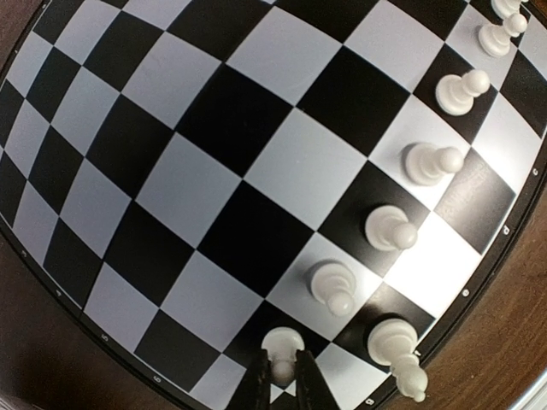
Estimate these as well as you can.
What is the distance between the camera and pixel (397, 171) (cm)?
9.7
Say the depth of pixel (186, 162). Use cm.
10.1
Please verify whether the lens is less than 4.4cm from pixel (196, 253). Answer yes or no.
no
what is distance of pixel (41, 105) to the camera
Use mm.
102
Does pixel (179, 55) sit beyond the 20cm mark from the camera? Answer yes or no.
no
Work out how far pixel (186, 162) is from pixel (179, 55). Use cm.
4.4
